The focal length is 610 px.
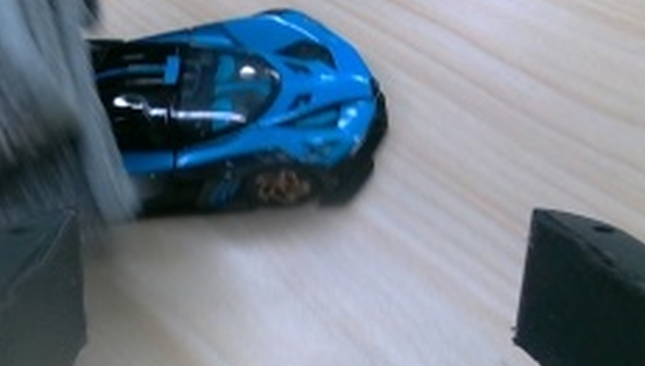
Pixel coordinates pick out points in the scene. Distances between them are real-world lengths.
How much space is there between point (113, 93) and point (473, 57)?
4.81 inches

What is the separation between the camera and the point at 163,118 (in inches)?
7.16

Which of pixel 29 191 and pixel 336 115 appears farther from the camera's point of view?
pixel 336 115

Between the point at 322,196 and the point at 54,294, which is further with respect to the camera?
the point at 322,196

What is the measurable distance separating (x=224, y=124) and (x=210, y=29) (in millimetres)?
41

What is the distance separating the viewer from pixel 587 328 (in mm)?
86

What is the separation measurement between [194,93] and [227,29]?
31 mm

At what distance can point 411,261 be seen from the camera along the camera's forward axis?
177mm

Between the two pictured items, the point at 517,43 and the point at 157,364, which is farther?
the point at 517,43

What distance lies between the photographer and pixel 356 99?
19.2cm

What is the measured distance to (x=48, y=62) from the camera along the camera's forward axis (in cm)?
9.8

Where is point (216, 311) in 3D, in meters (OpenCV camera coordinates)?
(-0.031, 0.038, 0.174)

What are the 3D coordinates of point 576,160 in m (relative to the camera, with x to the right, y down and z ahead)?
(0.074, -0.006, 0.190)

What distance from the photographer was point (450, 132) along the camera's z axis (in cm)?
20.1

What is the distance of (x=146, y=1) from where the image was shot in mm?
262

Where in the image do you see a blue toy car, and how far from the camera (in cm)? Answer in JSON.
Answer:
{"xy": [238, 107], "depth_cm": 18.6}

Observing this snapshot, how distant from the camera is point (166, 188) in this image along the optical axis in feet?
0.599

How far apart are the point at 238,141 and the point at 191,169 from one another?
0.054 feet

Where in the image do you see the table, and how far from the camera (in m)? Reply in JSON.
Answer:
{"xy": [565, 15], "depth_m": 0.224}
